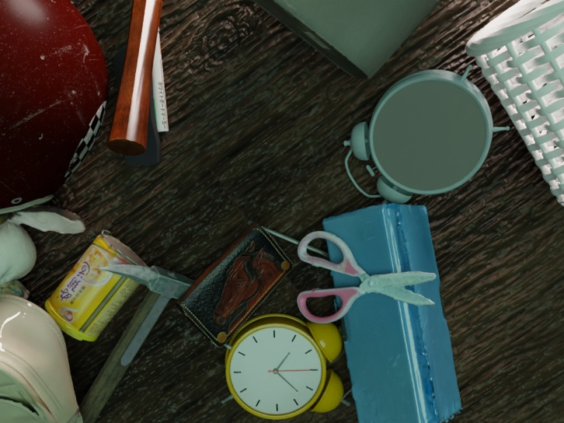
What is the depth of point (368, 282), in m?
0.70
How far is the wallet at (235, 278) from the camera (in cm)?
75.7
